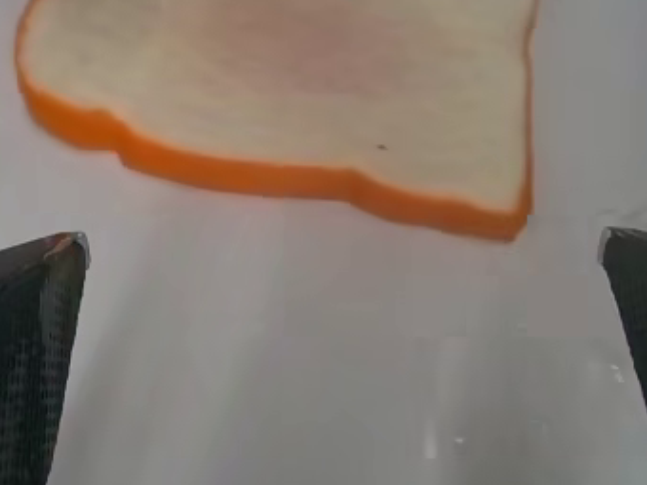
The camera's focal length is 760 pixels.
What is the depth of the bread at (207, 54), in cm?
19.9
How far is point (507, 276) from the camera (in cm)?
17.0
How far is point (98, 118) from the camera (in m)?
0.19
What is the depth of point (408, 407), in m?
0.15
